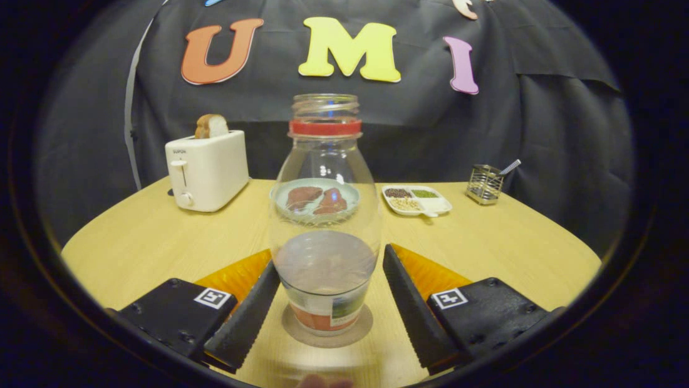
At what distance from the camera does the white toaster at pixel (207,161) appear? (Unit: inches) roughly 12.6 in
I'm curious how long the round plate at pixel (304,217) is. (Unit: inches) roughly 1.6 in
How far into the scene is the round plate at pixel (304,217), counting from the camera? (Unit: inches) roughly 3.5 in
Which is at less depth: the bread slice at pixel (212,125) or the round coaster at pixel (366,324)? the round coaster
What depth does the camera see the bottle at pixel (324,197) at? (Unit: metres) roughly 0.089 m
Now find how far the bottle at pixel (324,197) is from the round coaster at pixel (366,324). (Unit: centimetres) roughly 19.5 cm
